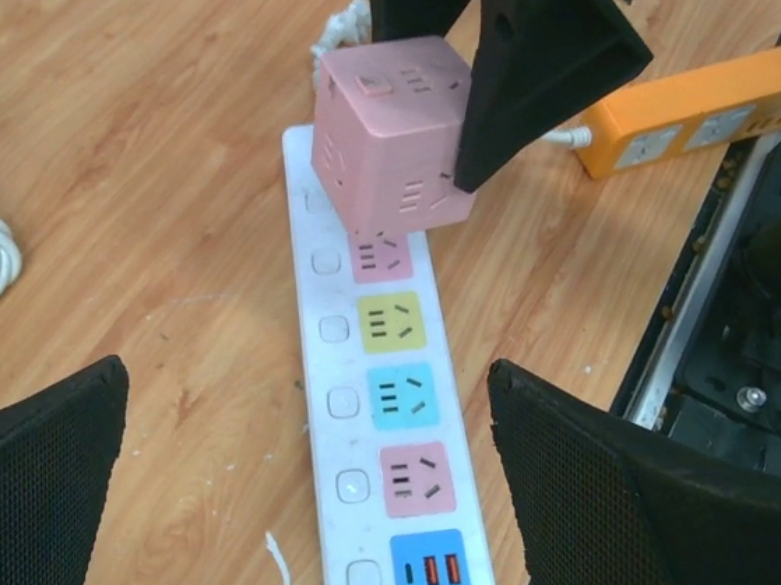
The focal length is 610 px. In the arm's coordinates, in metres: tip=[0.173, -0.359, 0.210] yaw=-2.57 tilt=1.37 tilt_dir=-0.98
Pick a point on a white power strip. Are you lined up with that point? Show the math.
White power strip: at (407, 556)
Going straight down, the gripper lands at: (332, 493)
Gap right in the picture ≈ 0.035 m
Gap up in the picture ≈ -0.027 m
Picture right, in the arm's axes = (cos(yaw), sin(yaw)) = (cos(-2.57), sin(-2.57)) = (-0.841, -0.541)
Picture up, in the arm's axes = (-sin(yaw), cos(yaw)) = (0.541, -0.841)
Move = gap right × picture right + gap up × picture up = 0.035 × (-0.841, -0.541) + (-0.027) × (0.541, -0.841) = (-0.044, 0.004) m
Target = tip + move = (0.173, -0.359) + (-0.044, 0.004) = (0.129, -0.355) m
Length of the move = √((-0.044)² + 0.004²) = 0.044 m
Lined up (within 0.02 m)? 0.044 ≥ 0.02, so no
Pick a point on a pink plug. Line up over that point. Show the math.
Pink plug: at (394, 84)
Going straight down, the gripper lands at: (332, 493)
Gap right in the picture ≈ 0.029 m
Gap up in the picture ≈ 0.130 m
Picture right, in the arm's axes = (cos(yaw), sin(yaw)) = (cos(-2.57), sin(-2.57)) = (-0.841, -0.541)
Picture up, in the arm's axes = (-sin(yaw), cos(yaw)) = (0.541, -0.841)
Move = gap right × picture right + gap up × picture up = 0.029 × (-0.841, -0.541) + 0.130 × (0.541, -0.841) = (0.046, -0.125) m
Target = tip + move = (0.173, -0.359) + (0.046, -0.125) = (0.219, -0.484) m
Length of the move = √(0.046² + (-0.125)²) = 0.133 m
Already lined up (within 0.02 m)? 0.133 ≥ 0.02, so no
